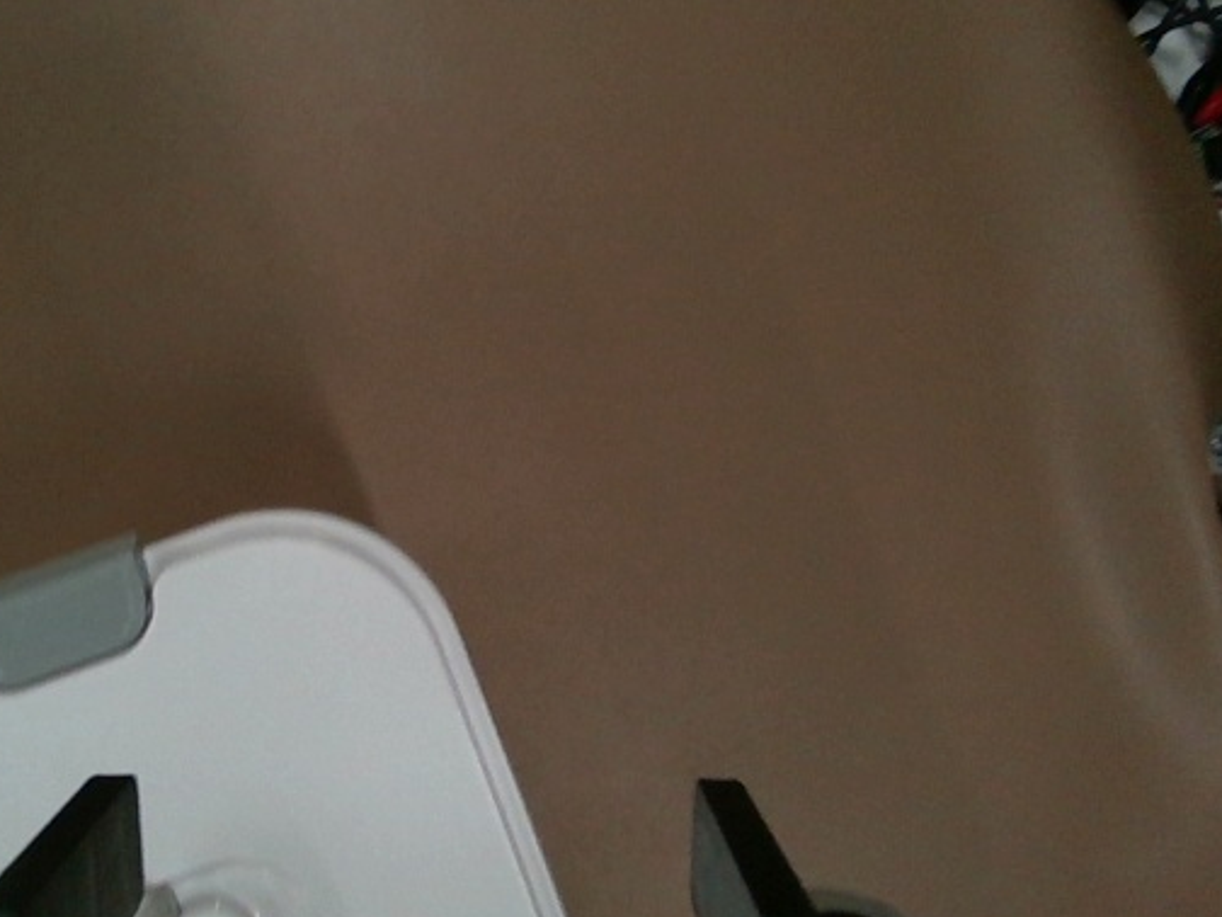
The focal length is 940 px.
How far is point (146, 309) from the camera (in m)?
0.43
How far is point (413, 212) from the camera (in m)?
0.44
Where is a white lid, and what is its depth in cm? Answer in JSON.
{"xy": [299, 719], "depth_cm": 29.4}
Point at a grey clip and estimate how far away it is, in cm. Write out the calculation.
Location: (66, 614)
Edge pixels: (31, 572), (65, 670)
Span in the image = √((65 − 31)² + (670 − 572)²) = 104 px
Real span ≈ 3.2 cm
Depth = focal length × real span / span in the image = 940 × 3.2 / 104 = 28.9 cm
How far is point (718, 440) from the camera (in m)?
0.46
